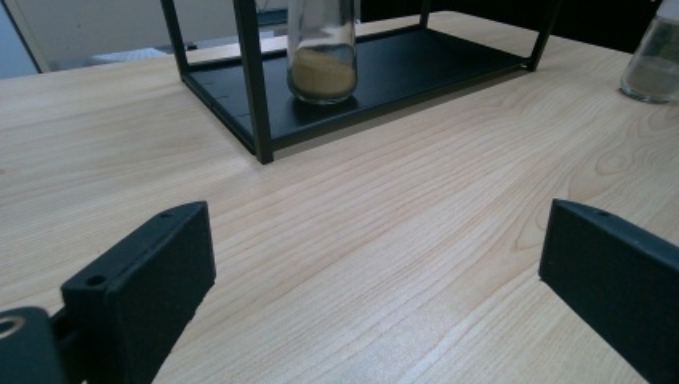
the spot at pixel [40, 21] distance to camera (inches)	48
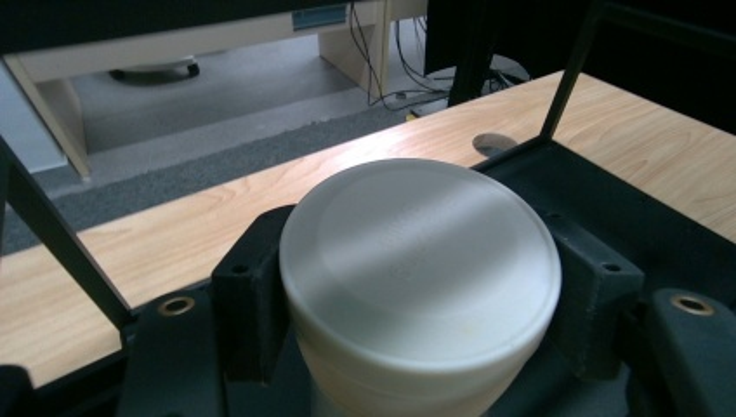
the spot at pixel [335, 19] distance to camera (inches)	55
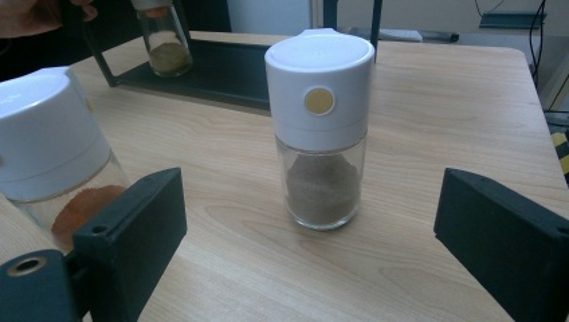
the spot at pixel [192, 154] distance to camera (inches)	12
